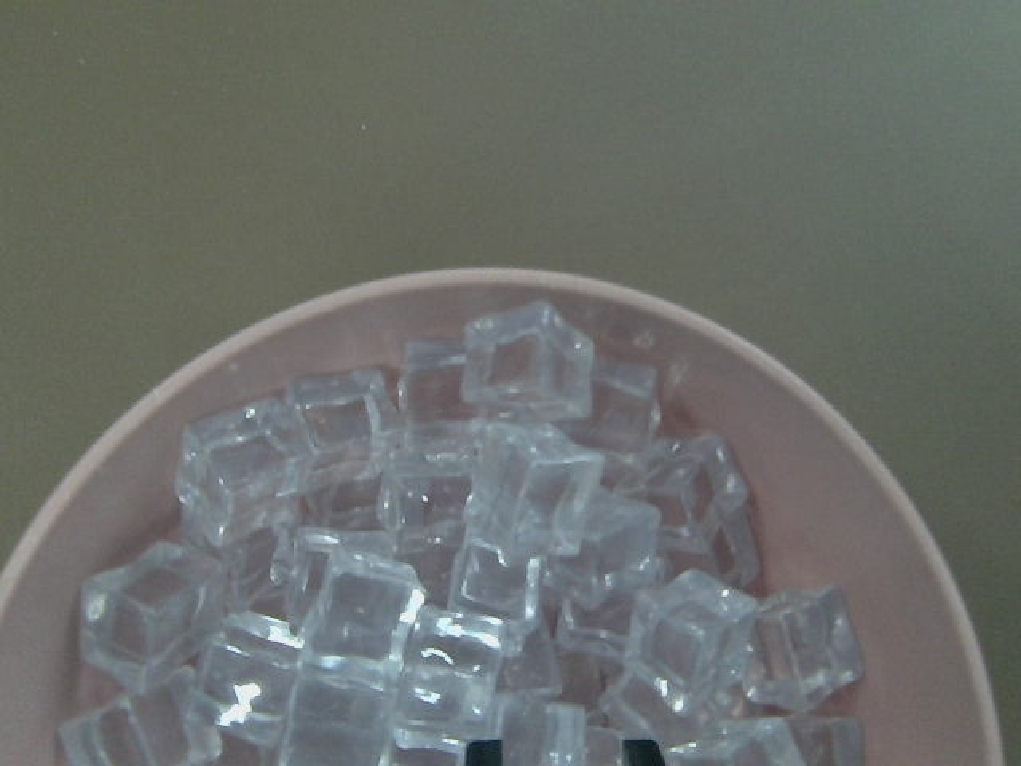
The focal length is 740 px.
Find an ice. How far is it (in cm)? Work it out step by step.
Position in the image: (150, 610)
Opposite edges: (127, 564), (179, 662)
Size in the image = √((179 - 127)² + (662 - 564)²) = 111 px
True size ≈ 2.5 cm
Depth = focal length · true size / size in the image = 740 · 2.5 / 111 = 16.7 cm
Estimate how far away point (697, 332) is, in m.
0.151
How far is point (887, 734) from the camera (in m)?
0.163
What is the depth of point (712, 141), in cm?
26.7
